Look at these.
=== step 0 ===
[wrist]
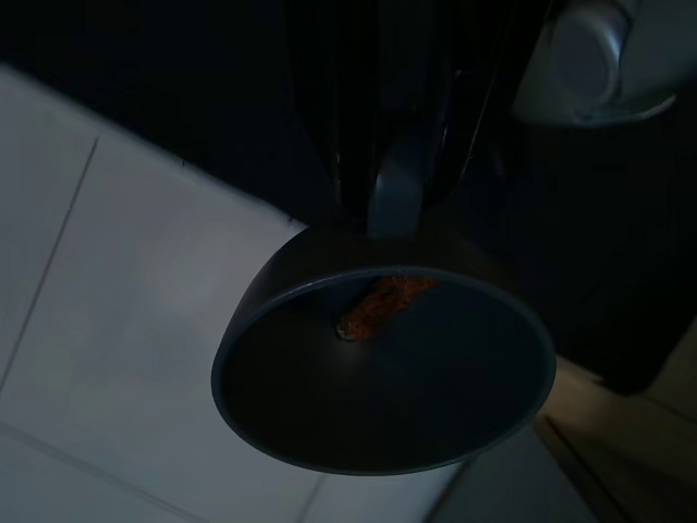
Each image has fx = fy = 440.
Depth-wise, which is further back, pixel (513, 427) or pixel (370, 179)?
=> pixel (513, 427)
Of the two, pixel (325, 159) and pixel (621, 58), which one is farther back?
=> pixel (621, 58)
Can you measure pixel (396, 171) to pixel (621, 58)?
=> about 30.0 cm
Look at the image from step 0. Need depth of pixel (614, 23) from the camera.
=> about 28.8 cm
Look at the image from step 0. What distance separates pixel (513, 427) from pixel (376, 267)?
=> about 7.7 cm
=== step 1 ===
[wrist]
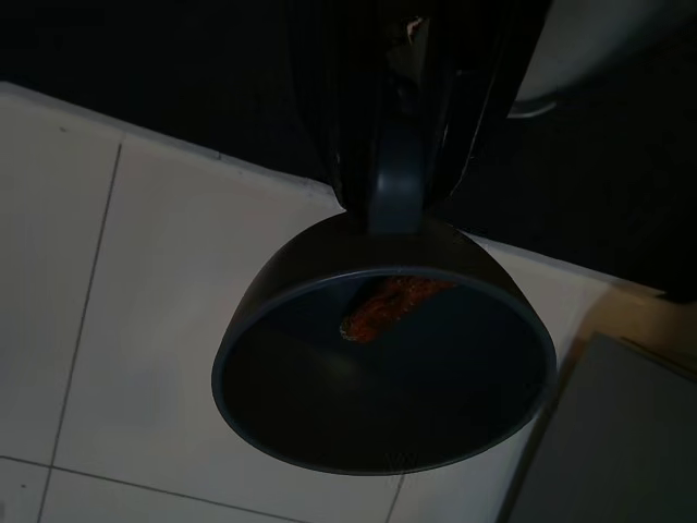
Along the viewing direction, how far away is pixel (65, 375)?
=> about 53.4 cm
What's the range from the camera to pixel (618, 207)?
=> about 56.9 cm
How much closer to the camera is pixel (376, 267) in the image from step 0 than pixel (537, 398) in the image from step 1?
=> 3.5 cm
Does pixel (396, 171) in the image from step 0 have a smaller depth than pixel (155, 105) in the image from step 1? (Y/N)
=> Y
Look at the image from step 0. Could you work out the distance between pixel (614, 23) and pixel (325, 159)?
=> about 31.0 cm
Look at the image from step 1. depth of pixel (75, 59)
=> about 49.2 cm
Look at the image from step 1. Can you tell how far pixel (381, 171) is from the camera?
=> about 7.5 cm
